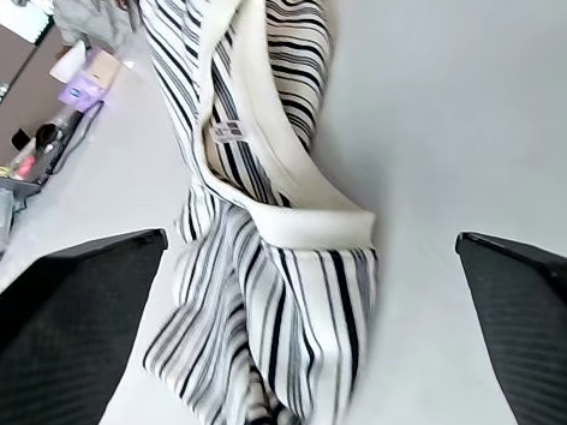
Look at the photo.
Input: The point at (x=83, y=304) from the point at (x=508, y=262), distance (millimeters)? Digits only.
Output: 82
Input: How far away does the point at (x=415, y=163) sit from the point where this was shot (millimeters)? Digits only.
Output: 175
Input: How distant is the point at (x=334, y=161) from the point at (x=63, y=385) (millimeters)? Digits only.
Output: 178
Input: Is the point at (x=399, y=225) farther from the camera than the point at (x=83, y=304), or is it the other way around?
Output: point at (x=399, y=225)
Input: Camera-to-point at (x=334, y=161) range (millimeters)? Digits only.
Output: 217
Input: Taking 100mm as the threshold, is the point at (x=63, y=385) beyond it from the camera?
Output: No.
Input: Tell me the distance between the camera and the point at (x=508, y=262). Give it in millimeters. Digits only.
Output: 70
